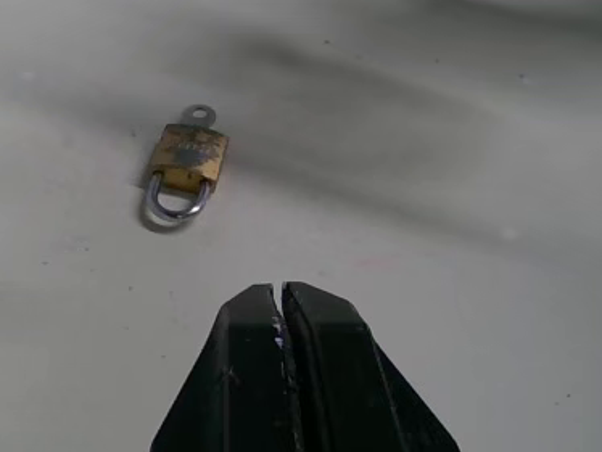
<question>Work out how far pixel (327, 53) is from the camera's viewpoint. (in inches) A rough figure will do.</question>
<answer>about 11 inches</answer>
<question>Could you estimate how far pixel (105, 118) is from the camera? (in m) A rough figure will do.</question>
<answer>about 0.22 metres</answer>
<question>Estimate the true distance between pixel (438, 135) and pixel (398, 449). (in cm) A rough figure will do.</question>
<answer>about 20 centimetres</answer>
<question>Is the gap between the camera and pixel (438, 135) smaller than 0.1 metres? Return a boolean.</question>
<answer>false</answer>
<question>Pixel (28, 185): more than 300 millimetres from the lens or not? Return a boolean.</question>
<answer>false</answer>
